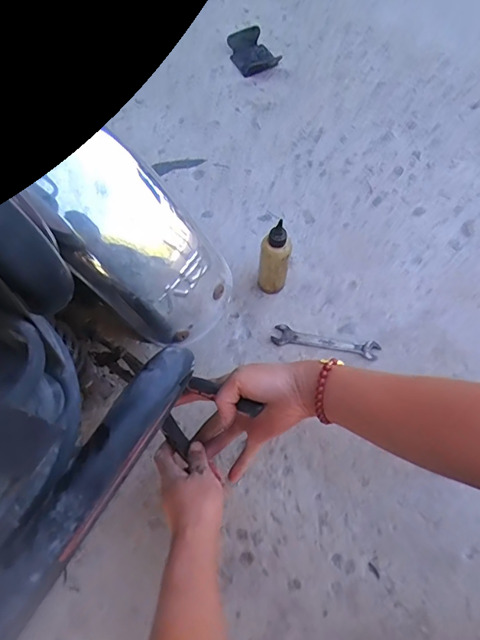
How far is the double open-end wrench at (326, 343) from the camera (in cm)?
63.6
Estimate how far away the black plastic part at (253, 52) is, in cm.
81.8
